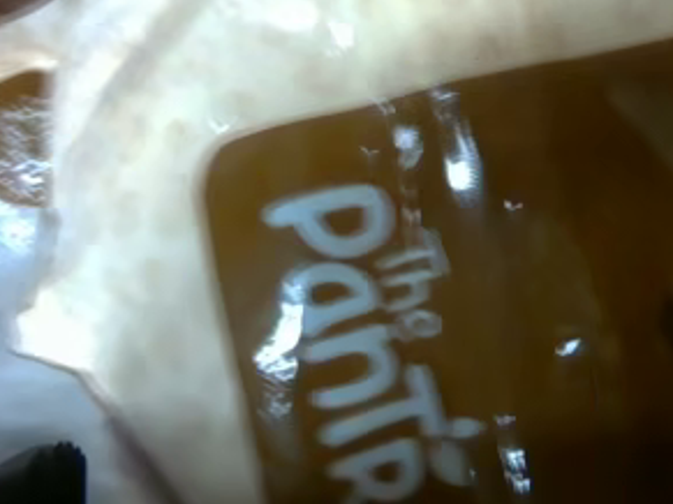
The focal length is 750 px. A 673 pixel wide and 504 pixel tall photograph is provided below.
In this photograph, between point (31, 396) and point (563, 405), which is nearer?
point (563, 405)

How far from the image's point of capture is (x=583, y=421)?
98 millimetres

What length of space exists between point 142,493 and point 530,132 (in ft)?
0.263

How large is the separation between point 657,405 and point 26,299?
0.335 feet

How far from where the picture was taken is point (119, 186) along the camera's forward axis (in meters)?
0.122

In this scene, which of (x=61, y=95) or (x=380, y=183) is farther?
(x=61, y=95)

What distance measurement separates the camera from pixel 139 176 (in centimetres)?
12.1

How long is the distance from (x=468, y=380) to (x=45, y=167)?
0.078 m

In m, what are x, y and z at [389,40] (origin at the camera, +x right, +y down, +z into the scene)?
(0.008, -0.031, 0.108)

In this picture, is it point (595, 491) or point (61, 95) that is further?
point (61, 95)

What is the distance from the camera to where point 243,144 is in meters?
0.113

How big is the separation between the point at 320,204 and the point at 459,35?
0.031 m

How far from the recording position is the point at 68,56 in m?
0.131

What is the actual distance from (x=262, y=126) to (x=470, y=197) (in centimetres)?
3.3

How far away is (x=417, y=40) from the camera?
0.350ft

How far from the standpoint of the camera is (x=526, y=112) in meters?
0.101

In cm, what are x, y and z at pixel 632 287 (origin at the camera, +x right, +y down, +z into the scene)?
(4.0, 0.5, 9.7)

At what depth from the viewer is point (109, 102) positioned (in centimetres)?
12.5

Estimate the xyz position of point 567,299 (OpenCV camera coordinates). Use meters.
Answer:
(0.031, 0.006, 0.098)

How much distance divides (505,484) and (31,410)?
0.262ft

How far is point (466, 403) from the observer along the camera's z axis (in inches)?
3.99
